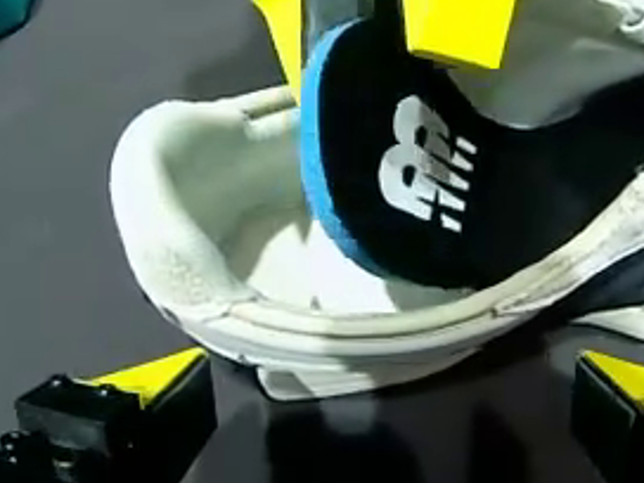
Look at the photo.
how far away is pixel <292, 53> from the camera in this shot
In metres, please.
About 0.110 metres.
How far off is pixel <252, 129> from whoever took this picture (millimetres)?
About 127 millimetres.
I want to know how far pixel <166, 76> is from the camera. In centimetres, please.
About 25.9 centimetres.
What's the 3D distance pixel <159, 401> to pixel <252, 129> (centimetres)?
About 7.1 centimetres.
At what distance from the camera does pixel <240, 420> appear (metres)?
About 0.196 metres.
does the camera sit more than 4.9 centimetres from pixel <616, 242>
Yep.
